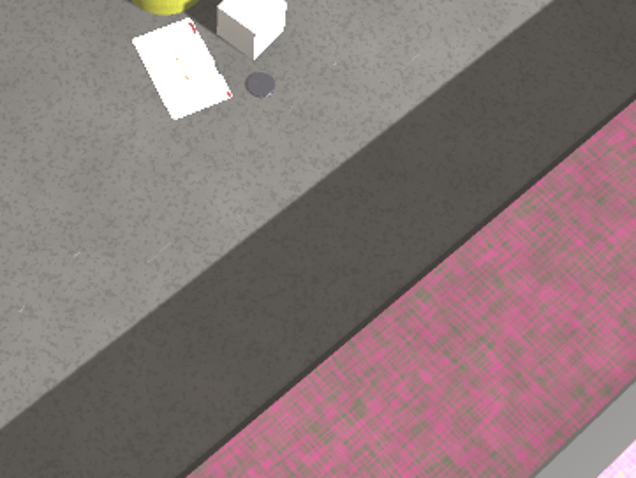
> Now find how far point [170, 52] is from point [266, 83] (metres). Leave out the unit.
0.087
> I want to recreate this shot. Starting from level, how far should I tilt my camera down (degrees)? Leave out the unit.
66
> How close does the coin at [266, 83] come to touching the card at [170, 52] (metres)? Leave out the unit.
0.014
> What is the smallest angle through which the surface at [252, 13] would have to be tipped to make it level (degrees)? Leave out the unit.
0
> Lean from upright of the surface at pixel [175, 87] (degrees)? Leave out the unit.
90
